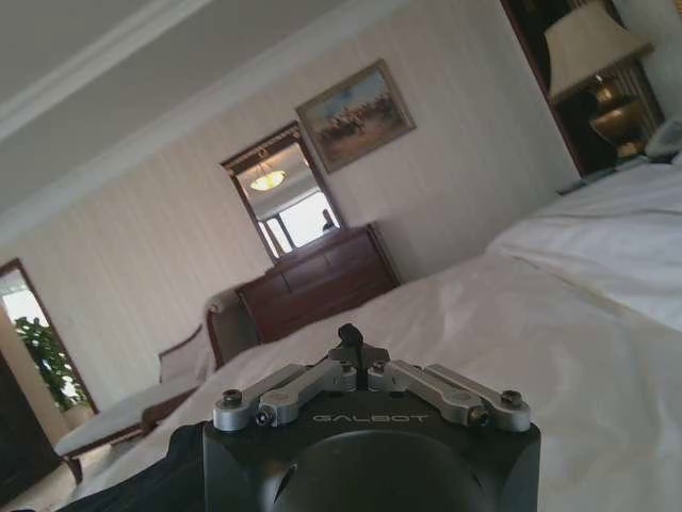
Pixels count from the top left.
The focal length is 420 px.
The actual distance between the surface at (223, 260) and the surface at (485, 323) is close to 3.2 meters.
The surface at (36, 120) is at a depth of 2.7 meters.
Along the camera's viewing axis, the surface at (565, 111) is 3.0 meters out.
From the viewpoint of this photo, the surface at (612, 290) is 0.6 meters away.
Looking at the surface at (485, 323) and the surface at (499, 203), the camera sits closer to the surface at (485, 323).
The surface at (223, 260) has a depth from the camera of 3.7 meters.
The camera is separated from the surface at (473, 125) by 3.2 meters.
